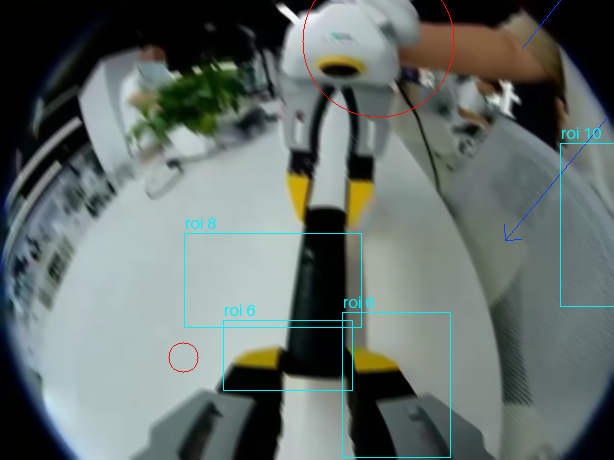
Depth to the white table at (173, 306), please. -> Roughly 18.8 cm.
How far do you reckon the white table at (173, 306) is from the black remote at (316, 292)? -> Roughly 18.5 cm.
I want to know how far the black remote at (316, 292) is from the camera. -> Roughly 12.4 cm.
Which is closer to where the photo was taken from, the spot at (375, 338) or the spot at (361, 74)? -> The spot at (361, 74).
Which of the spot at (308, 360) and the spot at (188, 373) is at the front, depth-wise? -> The spot at (308, 360).
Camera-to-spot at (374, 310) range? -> Roughly 16.4 cm.
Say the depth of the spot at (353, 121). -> Roughly 15.0 cm.
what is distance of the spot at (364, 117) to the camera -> Roughly 14.2 cm.
